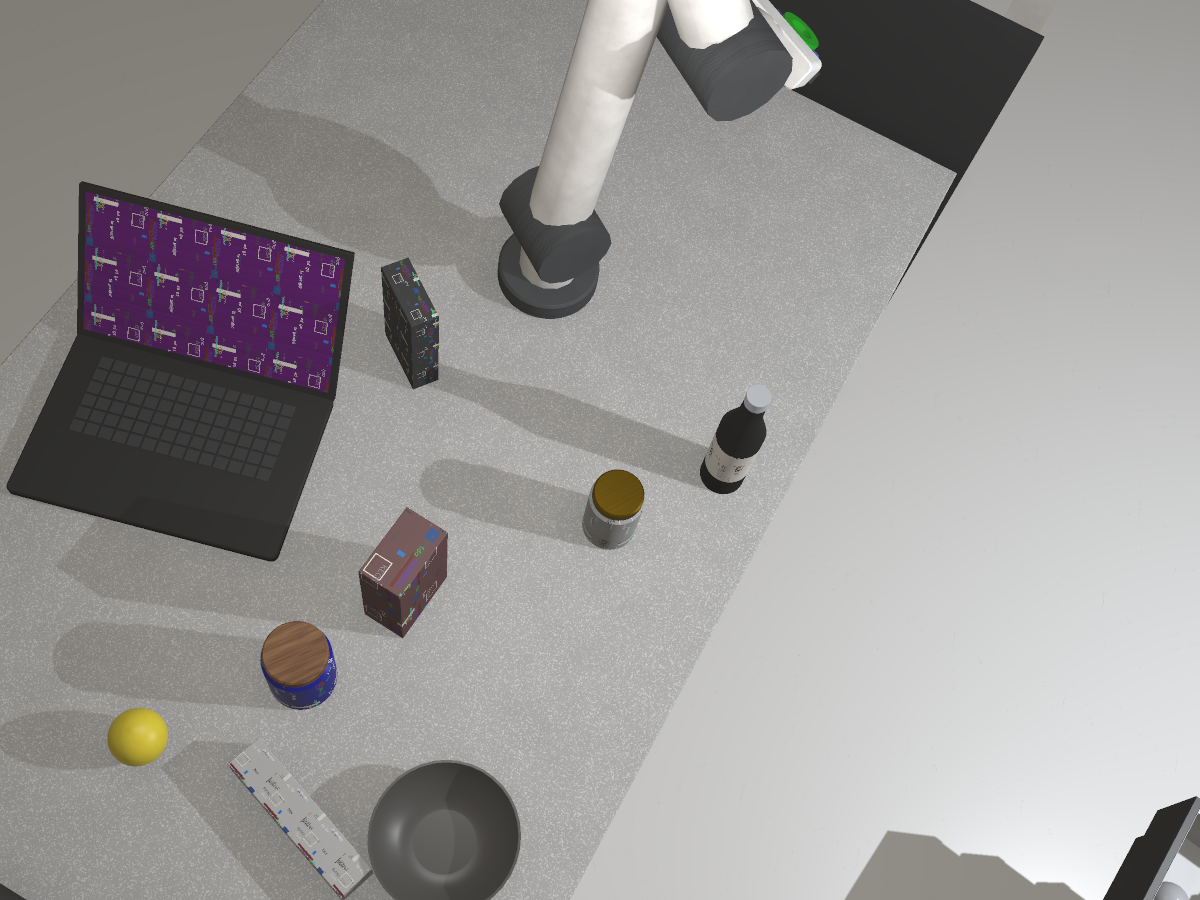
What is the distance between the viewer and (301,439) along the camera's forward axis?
1759mm

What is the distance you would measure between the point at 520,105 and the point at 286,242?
20.51 inches

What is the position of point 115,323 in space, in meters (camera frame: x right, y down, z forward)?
(-0.634, -0.165, 1.770)

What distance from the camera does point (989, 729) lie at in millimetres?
2476

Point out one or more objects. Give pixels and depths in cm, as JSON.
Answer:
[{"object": "bottle", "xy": [736, 443], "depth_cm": 167.4}, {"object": "bowl", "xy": [444, 834], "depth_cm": 157.9}]

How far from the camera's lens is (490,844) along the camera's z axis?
1.576m

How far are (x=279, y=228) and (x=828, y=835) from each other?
1.380 metres

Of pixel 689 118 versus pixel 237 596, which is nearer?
pixel 237 596

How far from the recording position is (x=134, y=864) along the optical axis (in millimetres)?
1532

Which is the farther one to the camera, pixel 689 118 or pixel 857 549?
pixel 857 549

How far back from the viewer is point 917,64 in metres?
1.943

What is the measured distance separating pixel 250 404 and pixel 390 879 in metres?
0.635

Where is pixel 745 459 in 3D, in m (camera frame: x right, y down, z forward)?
(0.184, 0.012, 1.706)

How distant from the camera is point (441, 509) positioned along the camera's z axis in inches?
68.99

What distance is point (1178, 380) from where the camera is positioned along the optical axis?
2841 mm

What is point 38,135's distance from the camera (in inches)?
109.52

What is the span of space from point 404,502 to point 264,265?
0.347 m
